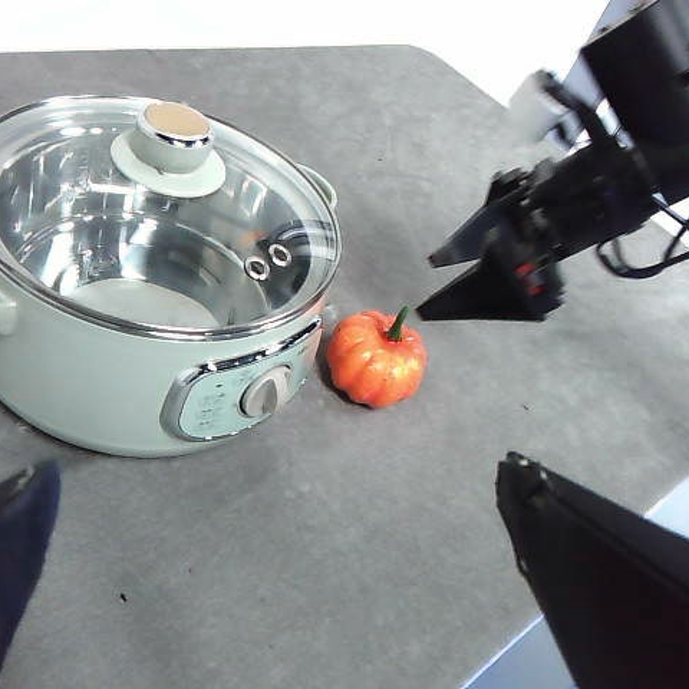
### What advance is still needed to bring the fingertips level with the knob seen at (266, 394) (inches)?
10.0 in

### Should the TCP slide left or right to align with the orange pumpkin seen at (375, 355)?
right

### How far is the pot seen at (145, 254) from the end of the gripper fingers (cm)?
42.4 cm

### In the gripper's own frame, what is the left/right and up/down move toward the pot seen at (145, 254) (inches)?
4.4 in left, 1.8 in down

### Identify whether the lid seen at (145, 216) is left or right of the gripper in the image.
left

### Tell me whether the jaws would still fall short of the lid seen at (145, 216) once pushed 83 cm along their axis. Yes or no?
no

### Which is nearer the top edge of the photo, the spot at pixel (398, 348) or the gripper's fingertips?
the spot at pixel (398, 348)

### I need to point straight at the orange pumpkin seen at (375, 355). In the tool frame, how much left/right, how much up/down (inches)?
2.9 in right, 4.6 in down

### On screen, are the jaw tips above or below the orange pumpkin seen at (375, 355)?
below

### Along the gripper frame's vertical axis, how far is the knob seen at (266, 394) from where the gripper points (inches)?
3.9 in down

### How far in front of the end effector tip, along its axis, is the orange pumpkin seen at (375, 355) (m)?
0.366 m

